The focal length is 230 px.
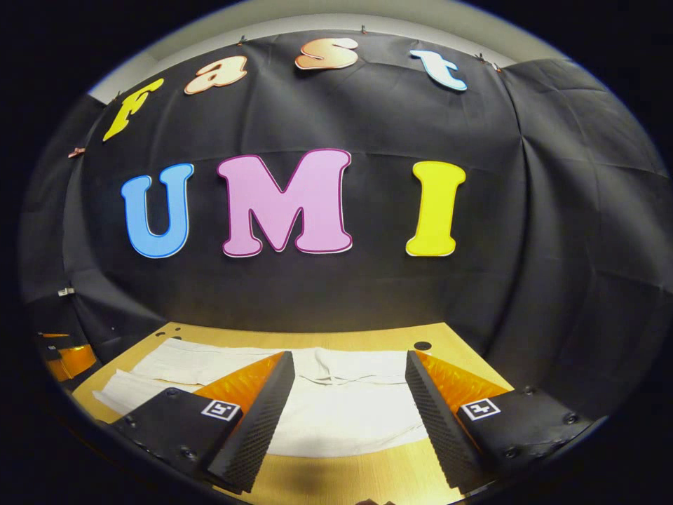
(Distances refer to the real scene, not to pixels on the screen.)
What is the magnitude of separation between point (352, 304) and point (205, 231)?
0.492m

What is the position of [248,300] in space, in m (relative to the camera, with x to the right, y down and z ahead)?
(-0.266, 0.161, 0.623)

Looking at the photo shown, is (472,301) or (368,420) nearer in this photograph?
(368,420)

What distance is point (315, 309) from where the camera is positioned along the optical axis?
647mm

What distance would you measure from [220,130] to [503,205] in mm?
931

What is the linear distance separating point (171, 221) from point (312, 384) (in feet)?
2.018

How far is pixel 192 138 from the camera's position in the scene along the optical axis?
47.7 cm

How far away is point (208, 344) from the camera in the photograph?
1.849ft

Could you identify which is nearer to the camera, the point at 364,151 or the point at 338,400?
the point at 338,400

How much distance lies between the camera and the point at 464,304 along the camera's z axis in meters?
0.695

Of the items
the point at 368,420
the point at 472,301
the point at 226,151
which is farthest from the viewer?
the point at 472,301

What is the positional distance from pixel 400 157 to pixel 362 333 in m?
0.622

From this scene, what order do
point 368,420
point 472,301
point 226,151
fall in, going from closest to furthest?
point 368,420 → point 226,151 → point 472,301

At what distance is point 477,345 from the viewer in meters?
0.700

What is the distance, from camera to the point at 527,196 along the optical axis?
0.577 metres

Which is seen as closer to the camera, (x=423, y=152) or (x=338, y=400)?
(x=338, y=400)

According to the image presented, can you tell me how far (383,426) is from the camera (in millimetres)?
278

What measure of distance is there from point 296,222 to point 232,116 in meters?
0.413

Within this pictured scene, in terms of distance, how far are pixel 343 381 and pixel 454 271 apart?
50.3cm

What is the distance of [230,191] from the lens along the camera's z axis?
1.711 ft

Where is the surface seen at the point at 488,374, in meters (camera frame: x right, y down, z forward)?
(0.377, 0.346, 0.384)

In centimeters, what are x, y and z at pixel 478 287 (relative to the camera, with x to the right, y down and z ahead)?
(50.2, 13.8, 67.3)

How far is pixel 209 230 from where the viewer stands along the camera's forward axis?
54.9cm
